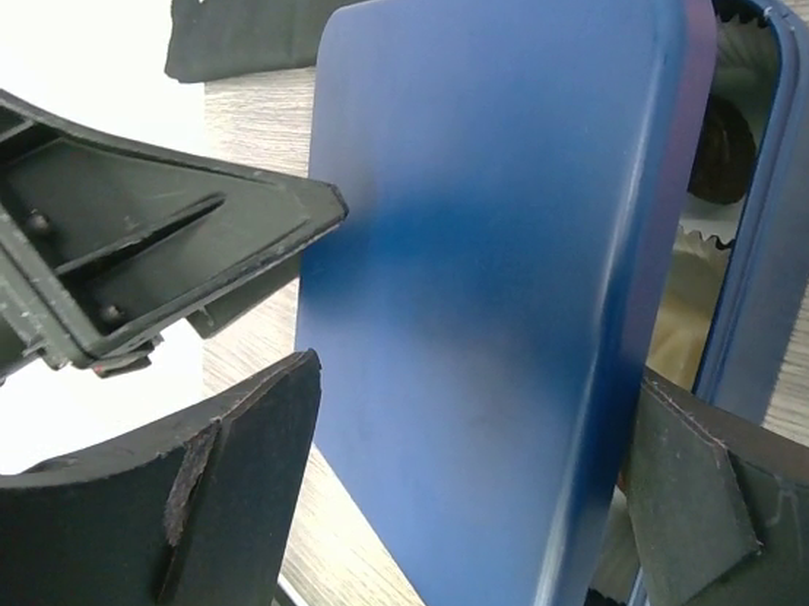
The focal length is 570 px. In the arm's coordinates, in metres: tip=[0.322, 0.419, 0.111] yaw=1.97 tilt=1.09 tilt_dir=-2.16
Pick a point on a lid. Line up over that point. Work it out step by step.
Lid: pixel (507, 127)
Going straight down, the gripper lands at: (467, 370)
Gap right in the image ≈ 0.015 m
Gap up in the image ≈ 0.060 m
Image right, in the arm's axes = (cos(yaw), sin(yaw)) = (cos(1.97), sin(1.97)) = (-0.389, 0.921)
Image up, in the arm's axes = (-sin(yaw), cos(yaw)) = (-0.921, -0.389)
Move = gap right · image right + gap up · image up = 0.015 · (-0.389, 0.921) + 0.060 · (-0.921, -0.389) = (-0.061, -0.010) m
Target = tip + move = (0.322, 0.419) + (-0.061, -0.010) = (0.261, 0.409) m
Length of the move = √((-0.061)² + (-0.010)²) = 0.062 m
Lined up already (within 0.02 m)? 0.062 ≥ 0.02, so no
